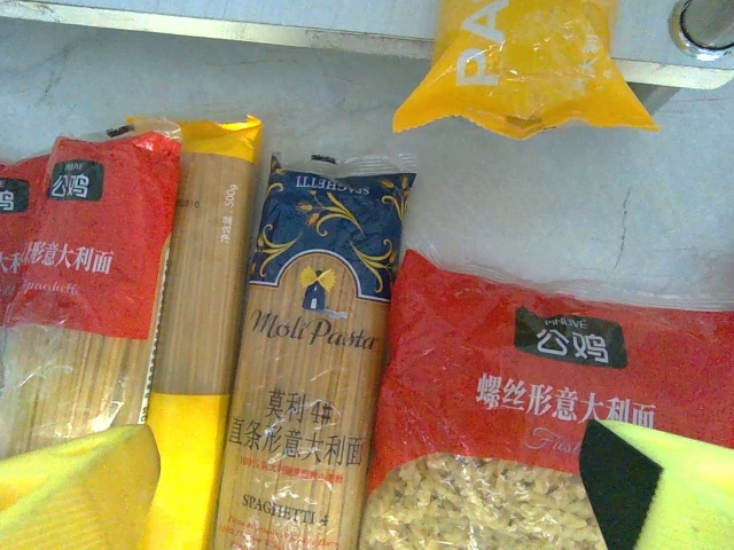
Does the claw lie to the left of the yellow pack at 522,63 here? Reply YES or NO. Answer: YES
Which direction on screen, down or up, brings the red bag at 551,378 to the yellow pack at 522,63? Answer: up
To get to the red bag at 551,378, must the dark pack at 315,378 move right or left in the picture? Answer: right
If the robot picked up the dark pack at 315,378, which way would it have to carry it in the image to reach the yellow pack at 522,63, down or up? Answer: up
